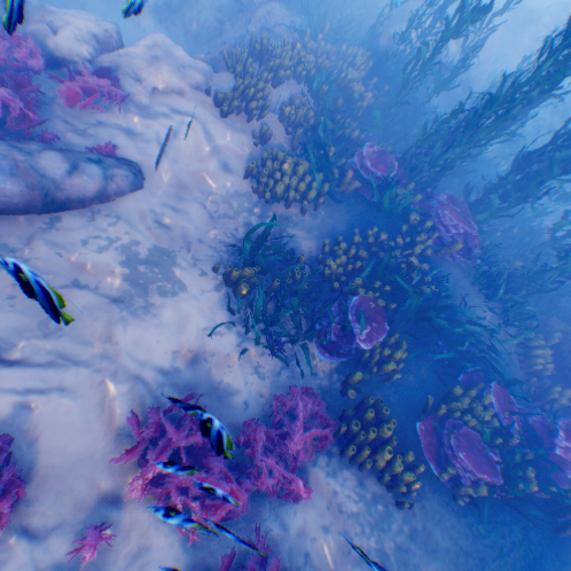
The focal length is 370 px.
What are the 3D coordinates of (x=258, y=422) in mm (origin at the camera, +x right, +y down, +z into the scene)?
(-443, 2142, 5904)

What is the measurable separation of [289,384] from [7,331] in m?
4.54

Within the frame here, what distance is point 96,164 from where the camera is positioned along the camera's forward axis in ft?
21.0

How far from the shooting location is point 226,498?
2.60 metres

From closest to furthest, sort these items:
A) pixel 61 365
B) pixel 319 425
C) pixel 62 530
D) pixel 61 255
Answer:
1. pixel 62 530
2. pixel 61 365
3. pixel 61 255
4. pixel 319 425

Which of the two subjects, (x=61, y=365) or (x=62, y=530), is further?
(x=61, y=365)

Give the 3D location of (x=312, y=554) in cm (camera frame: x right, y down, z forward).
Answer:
(36, 376, 540)

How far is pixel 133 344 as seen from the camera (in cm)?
582

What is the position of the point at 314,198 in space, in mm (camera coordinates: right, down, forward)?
(668, -2062, 8579)

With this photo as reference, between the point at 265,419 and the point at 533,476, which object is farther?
the point at 533,476

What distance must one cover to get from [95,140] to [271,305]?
4.84 m

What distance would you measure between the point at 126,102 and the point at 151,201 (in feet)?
8.66

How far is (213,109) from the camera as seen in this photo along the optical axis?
8.55 meters

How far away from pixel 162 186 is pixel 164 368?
3.68 m

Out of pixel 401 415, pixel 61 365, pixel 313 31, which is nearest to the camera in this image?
pixel 61 365

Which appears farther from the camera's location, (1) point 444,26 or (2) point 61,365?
(1) point 444,26

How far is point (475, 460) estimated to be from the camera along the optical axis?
6.37 m

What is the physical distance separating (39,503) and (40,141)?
5870mm

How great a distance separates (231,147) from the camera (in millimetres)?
8488

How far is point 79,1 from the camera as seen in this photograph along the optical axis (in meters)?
14.2

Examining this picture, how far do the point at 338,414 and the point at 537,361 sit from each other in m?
5.58

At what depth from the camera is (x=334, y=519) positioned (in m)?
5.80

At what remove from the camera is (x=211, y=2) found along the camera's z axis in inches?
561
